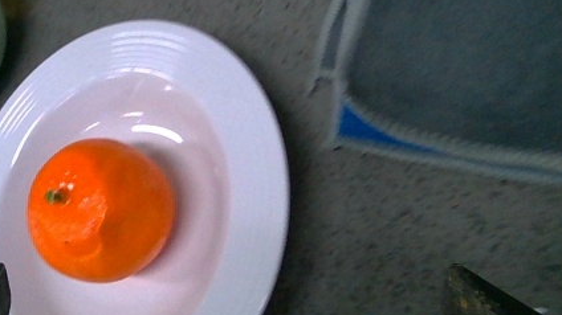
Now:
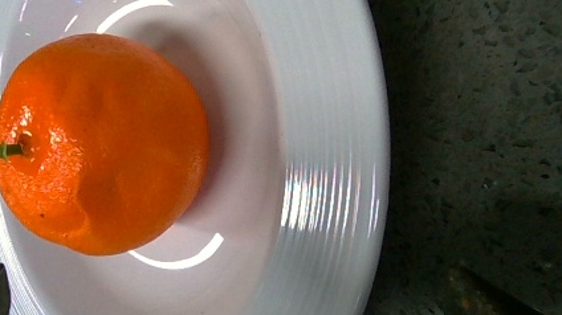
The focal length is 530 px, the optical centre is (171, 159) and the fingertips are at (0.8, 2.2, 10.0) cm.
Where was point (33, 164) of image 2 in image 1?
[68, 209]
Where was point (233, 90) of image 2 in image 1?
[193, 190]
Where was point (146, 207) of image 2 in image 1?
[136, 245]
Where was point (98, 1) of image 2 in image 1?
[110, 122]
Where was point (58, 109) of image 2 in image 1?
[98, 175]
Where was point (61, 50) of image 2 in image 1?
[99, 143]
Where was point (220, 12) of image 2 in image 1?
[193, 143]
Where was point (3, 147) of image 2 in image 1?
[51, 193]
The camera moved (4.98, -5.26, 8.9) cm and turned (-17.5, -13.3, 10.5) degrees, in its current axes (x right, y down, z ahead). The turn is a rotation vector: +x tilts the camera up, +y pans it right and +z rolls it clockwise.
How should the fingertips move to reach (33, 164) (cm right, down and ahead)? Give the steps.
Same point in image 1: (68, 209)
Lens distortion: small
Corrected for the turn = (68, 209) rotated by (17.5, 13.3, -10.5) degrees = (188, 53)
Disparity in x = 188 - 33 = 155 px
Pixels from centre = 188 - 171 = 17 px
Depth = (focal length * move right - pixels from centre * move ahead) / disparity = (530 * 4.98 - 17 * 8.9) / 155 = (2639.4 - 151.3) / 155 = 2488.1 / 155 = 16.1 cm
Right of the camera = (x - centre x) * depth / focal length = (33 - 171) * 16.1 / 530 = -4.2 cm
Down from the camera = (y - centre y) * depth / focal length = (164 - 159) * 16.1 / 530 = 0.2 cm
Offset = (right, down, depth) - fingertips = (-4.2, 0.2, 16.1) - (0.8, 2.2, 10.0) = (-5.0, -2.0, 6.1) cm
Between the fingers? no
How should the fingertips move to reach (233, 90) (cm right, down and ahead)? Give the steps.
Same point in image 1: (193, 190)
Lens distortion: small
Corrected for the turn = (193, 190) rotated by (17.5, 13.3, -10.5) degrees = (313, 7)
Disparity in y = 7 - 90 = -83 px
Pixels from centre = 7 - 159 = -152 px
Depth = (focal length * move down - pixels from centre * move ahead) / disparity = (530 * (-5.26) - (-152) * 8.9) / (-83) = (-2787.8 - (-1352.8)) / (-83) = -1435 / (-83) = 17.3 cm
Right of the camera = (x - centre x) * depth / focal length = (233 - 171) * 17.3 / 530 = 2.0 cm
Down from the camera = (y - centre y) * depth / focal length = (90 - 159) * 17.3 / 530 = -2.3 cm
Offset = (right, down, depth) - fingertips = (2.0, -2.3, 17.3) - (0.8, 2.2, 10.0) = (1.2, -4.5, 7.3) cm
Between the fingers? no
